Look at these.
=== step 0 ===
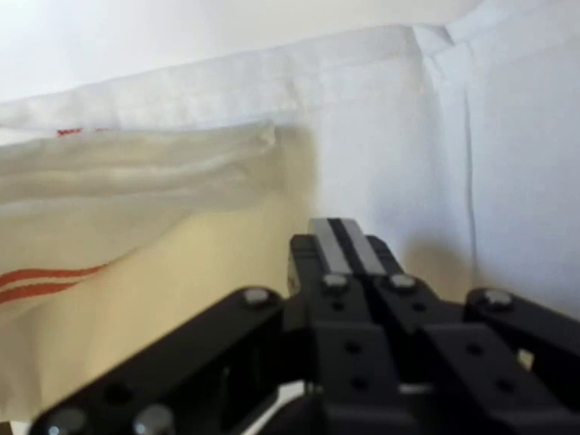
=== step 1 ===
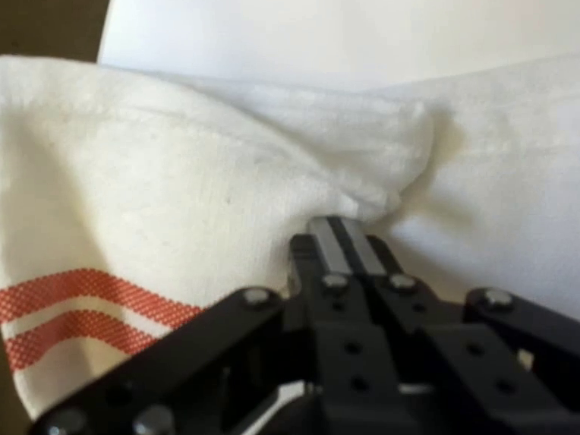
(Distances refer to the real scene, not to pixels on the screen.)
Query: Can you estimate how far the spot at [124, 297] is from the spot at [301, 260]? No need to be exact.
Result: 7 centimetres
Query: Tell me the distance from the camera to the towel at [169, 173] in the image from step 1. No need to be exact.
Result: 18 centimetres
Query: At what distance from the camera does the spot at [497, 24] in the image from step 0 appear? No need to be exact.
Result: 18 centimetres
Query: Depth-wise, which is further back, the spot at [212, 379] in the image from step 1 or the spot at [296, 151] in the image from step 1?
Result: the spot at [296, 151] in the image from step 1
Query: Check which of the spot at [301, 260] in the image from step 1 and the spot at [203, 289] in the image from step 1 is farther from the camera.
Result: the spot at [203, 289] in the image from step 1
